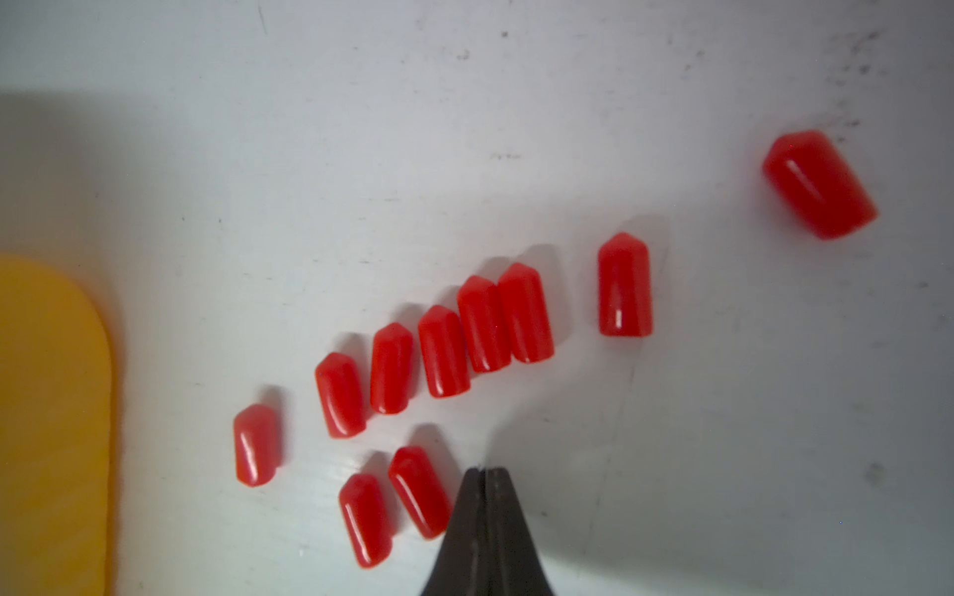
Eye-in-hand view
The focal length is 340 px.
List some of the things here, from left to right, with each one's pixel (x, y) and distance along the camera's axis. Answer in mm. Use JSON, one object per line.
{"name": "red plastic cap", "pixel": [257, 428], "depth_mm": 107}
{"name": "red plastic cap", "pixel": [338, 385], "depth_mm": 99}
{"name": "red plastic cap", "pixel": [369, 529], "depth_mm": 98}
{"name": "red plastic cap", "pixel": [392, 361], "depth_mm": 95}
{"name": "red plastic cap", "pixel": [412, 475], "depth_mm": 94}
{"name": "red plastic cap", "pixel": [442, 347], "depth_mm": 92}
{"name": "red plastic cap", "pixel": [483, 319], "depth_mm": 89}
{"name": "red plastic cap", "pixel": [521, 293], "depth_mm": 87}
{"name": "red plastic cap", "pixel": [625, 309], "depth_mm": 81}
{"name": "red plastic cap", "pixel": [807, 170], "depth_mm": 73}

